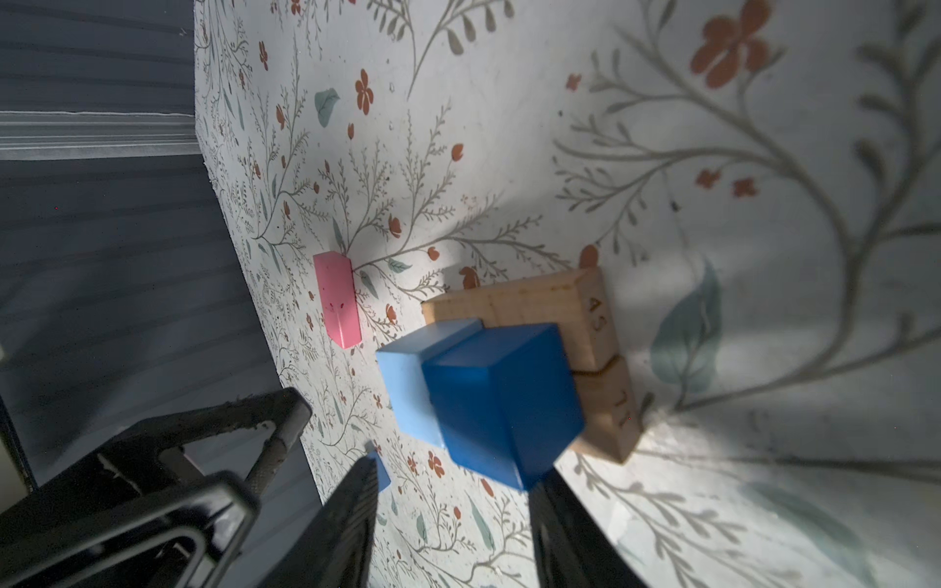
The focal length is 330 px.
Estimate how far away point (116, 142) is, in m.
0.521
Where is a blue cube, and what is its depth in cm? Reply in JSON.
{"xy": [501, 386], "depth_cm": 7.7}
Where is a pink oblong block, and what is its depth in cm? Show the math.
Pixel: (331, 266)
Opposite edges: (330, 252), (347, 347)
Apparent size = √((347 - 330)² + (347 - 252)²) = 97 px
Actual size ≈ 6.5 cm
Distance from the camera = focal length × actual size / apparent size = 330 × 6.5 / 97 = 22.1 cm
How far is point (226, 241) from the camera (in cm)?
60.4
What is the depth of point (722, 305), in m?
0.076
